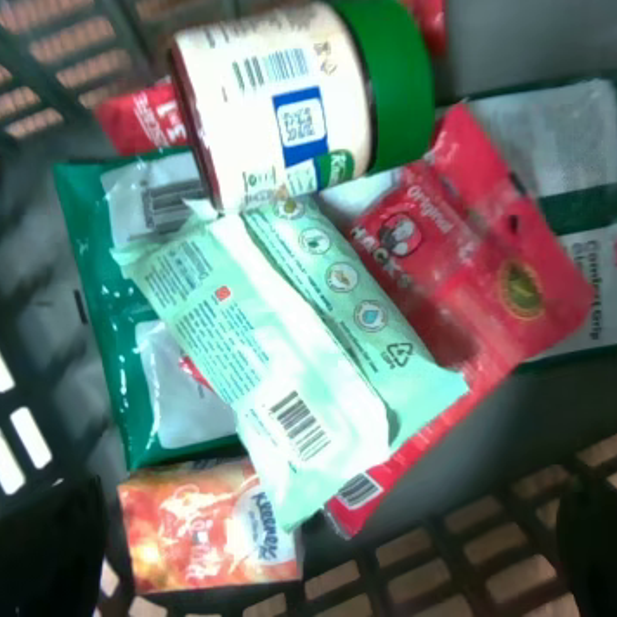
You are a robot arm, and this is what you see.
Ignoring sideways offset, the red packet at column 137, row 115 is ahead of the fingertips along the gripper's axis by 0.173 meters.
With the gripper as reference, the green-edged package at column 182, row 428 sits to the left.
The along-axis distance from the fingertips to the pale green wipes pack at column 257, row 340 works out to 0.112 meters.
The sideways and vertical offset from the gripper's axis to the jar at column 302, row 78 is 0.008 meters left and 0.058 meters up.
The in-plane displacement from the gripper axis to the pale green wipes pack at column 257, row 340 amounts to 0.026 meters left and 0.032 meters down.
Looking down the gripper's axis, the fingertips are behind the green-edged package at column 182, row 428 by 0.136 meters.
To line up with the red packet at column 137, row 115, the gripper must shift left.
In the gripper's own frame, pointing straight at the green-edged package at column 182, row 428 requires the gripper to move down.
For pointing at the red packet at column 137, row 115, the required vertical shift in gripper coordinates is up.
